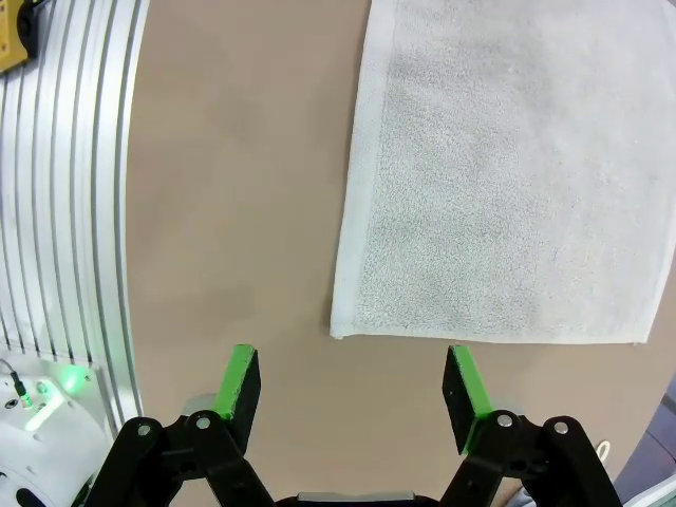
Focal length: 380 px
Input: From the camera's point of view, which is nearer: the surface at (168, 71) or the surface at (352, 352)?
a. the surface at (168, 71)
b. the surface at (352, 352)
Output: a.
Input: Roughly how far is the surface at (87, 99) from the surface at (352, 352) in the actual scene?
a. 25.7 in
b. 14.4 in
Output: b.
Input: Give the depth of the surface at (635, 414) relative to the camera.
a. 9.3 in
b. 6.3 in
c. 4.3 in
d. 13.7 in
Output: d.
Input: Would you say the surface at (52, 305) is behind the surface at (87, 99), depth-wise, from the camera's view?
a. No
b. Yes
Output: b.
Input: In this picture, how far from the camera is the surface at (370, 463)?
a. 11.9 in
b. 22.4 in
c. 42.1 in
Output: a.
Input: distance from camera to the surface at (74, 115)?
a. 8.3 in
b. 19.0 in
c. 5.5 in
d. 12.6 in
Output: d.
Input: How much is the distance from the surface at (74, 115) to the surface at (52, 305)?
a. 8.9 in
b. 13.5 in
Output: a.
